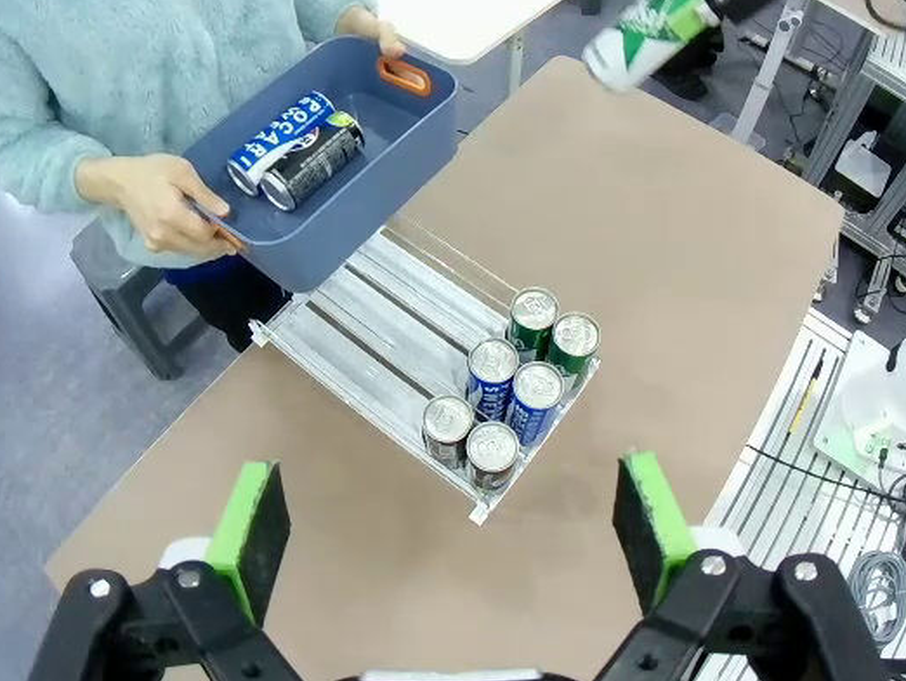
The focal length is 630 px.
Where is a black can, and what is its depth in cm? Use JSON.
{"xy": [304, 169], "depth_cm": 62.9}
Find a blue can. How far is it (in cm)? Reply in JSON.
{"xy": [266, 148], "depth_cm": 65.5}
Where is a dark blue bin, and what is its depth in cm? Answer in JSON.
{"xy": [297, 247], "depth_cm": 56.0}
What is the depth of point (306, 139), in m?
0.65
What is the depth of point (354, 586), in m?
0.64
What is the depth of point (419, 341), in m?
0.80
